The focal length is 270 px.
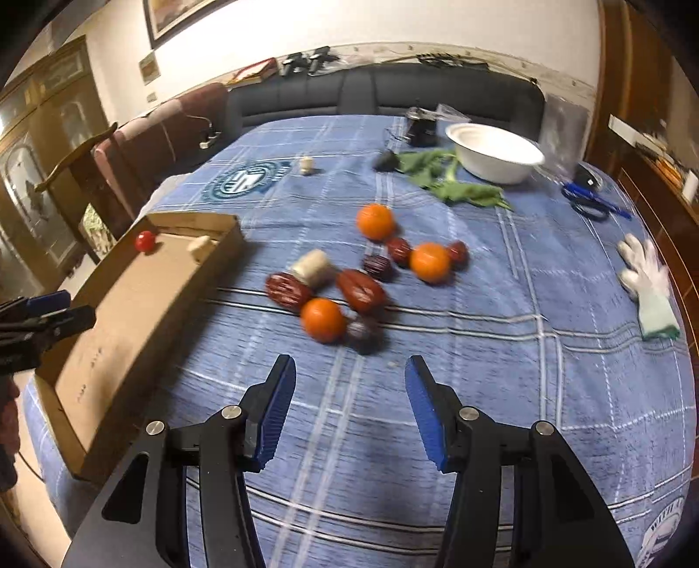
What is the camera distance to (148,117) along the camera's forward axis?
92.7cm

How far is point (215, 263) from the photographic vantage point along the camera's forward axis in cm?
22.9

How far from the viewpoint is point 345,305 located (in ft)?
0.694

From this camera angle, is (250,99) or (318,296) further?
(250,99)

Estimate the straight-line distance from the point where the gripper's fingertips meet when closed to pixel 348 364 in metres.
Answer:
0.052

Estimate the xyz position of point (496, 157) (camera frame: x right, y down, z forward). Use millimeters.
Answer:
(179, -161, 258)

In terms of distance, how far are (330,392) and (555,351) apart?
0.164 metres

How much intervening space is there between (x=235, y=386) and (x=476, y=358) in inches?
6.86

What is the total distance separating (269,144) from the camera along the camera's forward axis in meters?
0.482

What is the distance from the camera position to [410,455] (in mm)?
136

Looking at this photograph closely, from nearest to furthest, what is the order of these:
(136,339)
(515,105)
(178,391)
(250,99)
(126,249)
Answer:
(178,391)
(136,339)
(126,249)
(515,105)
(250,99)

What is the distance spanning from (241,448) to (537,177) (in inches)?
18.49

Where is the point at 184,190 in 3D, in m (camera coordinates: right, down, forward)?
(-0.292, -0.180, 0.394)

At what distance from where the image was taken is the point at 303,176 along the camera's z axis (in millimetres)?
361

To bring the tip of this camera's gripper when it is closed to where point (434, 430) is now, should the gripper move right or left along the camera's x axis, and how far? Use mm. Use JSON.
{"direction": "right", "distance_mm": 27}

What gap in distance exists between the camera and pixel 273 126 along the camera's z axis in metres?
0.539

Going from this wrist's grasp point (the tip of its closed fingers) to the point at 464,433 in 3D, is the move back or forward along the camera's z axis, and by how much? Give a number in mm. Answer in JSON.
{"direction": "back", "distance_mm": 61}

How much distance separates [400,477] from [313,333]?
11.0 centimetres

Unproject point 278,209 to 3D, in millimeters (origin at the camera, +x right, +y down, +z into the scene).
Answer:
(-83, -99, 307)

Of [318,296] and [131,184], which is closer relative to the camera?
[318,296]

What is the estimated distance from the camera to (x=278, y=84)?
1.083 meters

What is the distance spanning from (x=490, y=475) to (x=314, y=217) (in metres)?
0.276

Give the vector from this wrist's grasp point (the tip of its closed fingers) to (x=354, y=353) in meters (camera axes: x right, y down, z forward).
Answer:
(0.004, 0.007, 0.055)

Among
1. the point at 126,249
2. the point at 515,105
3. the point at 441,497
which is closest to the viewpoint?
the point at 441,497

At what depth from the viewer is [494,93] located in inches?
31.32

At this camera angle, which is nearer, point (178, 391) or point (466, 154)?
point (178, 391)

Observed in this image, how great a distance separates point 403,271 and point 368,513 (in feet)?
0.611
